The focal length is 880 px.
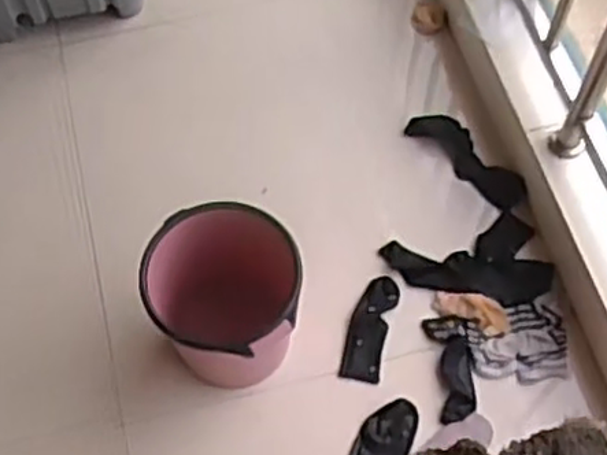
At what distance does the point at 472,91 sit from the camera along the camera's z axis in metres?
1.583

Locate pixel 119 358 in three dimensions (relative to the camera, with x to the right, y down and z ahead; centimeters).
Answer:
(-29.5, 21.0, 139.9)

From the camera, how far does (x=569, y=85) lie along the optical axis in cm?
138.5

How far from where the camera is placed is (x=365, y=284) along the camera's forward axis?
1432 millimetres

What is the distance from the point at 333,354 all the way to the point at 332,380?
0.041 m

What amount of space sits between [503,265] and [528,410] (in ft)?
1.460

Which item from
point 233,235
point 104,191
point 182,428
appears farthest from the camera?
point 104,191

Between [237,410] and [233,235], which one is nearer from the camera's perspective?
[233,235]

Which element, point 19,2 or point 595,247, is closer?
point 595,247

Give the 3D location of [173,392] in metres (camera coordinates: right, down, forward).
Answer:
(-0.206, 0.261, 1.378)

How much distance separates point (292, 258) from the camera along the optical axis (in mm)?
1205

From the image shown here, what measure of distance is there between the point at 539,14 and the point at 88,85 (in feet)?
2.672

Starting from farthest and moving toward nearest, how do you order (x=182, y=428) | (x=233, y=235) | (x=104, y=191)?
(x=104, y=191)
(x=182, y=428)
(x=233, y=235)

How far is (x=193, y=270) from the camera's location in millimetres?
1183

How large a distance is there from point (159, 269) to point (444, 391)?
493 millimetres

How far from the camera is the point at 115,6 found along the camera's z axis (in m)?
1.670

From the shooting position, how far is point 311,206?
1.503m

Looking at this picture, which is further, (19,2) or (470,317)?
(19,2)

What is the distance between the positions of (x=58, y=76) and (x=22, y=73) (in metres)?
0.068

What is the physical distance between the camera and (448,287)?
143.9 cm

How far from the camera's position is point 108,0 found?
5.390 feet

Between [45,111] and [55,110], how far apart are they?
18mm

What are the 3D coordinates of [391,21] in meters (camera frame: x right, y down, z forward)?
(0.214, -0.503, 2.138)
